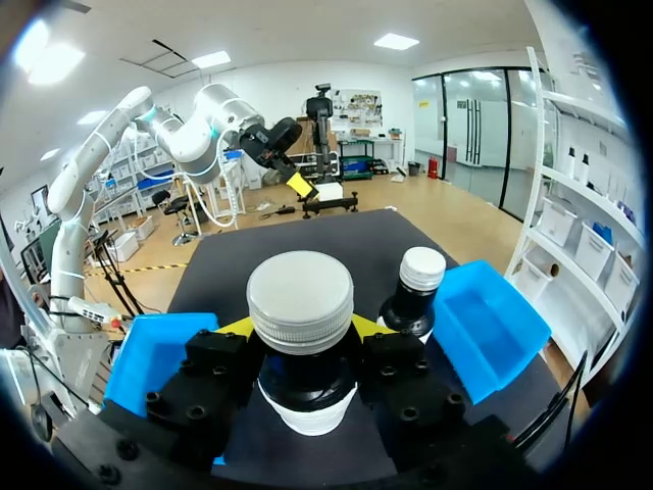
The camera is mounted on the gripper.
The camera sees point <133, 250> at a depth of 2.0 m.
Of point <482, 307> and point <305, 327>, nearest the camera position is point <305, 327>.
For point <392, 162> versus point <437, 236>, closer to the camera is point <437, 236>.
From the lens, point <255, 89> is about 3.3 m away.
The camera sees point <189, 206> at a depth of 2.5 m.
